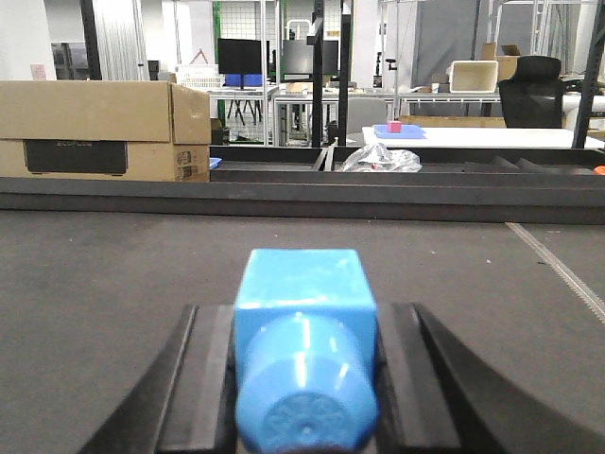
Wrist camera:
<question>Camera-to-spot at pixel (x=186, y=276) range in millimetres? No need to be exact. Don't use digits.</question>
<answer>Seven hundred sixty-eight millimetres</answer>
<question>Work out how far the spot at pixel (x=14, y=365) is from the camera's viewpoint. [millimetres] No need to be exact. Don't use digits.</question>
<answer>Five hundred fifty-four millimetres</answer>
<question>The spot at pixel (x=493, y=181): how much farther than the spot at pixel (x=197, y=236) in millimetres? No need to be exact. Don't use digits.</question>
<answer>Three hundred nine millimetres</answer>
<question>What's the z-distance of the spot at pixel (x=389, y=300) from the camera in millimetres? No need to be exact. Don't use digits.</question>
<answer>Six hundred eighty-nine millimetres</answer>
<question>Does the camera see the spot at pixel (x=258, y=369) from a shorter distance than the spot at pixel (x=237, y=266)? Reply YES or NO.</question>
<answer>YES</answer>
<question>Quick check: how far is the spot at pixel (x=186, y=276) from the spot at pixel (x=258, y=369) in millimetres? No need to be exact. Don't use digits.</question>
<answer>Seven hundred nine millimetres</answer>
